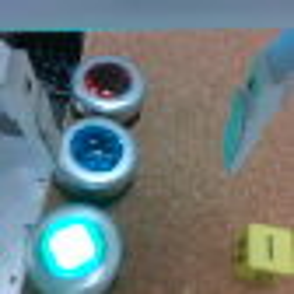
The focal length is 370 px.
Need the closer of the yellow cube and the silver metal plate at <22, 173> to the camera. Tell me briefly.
Pretty sure it's the yellow cube.
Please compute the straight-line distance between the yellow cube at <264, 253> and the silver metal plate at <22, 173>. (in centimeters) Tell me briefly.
Straight line: 63.7 cm.
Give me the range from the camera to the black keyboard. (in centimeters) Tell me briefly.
Around 201.9 cm.
